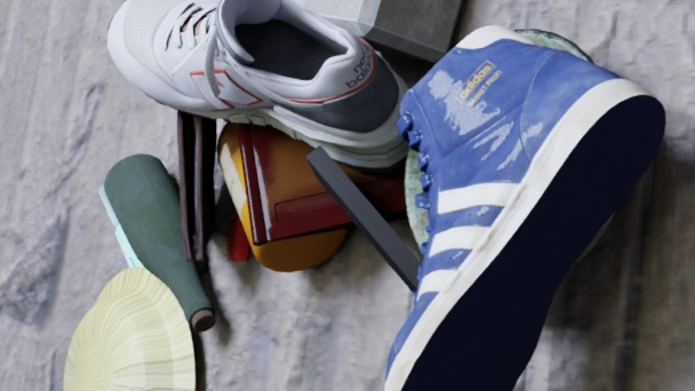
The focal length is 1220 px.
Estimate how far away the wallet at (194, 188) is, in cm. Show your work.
Opposite edges: (196, 116), (196, 263)
Actual span ~ 11.1 cm
Span in pixels = 263 - 116 = 147 px
Distance from the camera = focal length * actual span / span in pixels = 1220 * 11.1 / 147 = 92.1 cm
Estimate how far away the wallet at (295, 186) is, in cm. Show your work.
Opposite edges: (222, 171), (403, 163)
Actual span ~ 12.0 cm
Span in pixels = sqrt((403 - 222)**2 + (171 - 163)**2) = 181 px
Distance from the camera = focal length * actual span / span in pixels = 1220 * 12.0 / 181 = 80.9 cm
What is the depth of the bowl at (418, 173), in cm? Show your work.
Opposite edges: (582, 48), (582, 257)
Actual span ~ 12.1 cm
Span in pixels = 257 - 48 = 209 px
Distance from the camera = focal length * actual span / span in pixels = 1220 * 12.1 / 209 = 70.6 cm
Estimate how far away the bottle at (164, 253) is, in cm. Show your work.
Opposite edges: (130, 155), (195, 331)
Actual span ~ 14.9 cm
Span in pixels = sqrt((195 - 130)**2 + (331 - 155)**2) = 188 px
Distance from the camera = focal length * actual span / span in pixels = 1220 * 14.9 / 188 = 96.7 cm
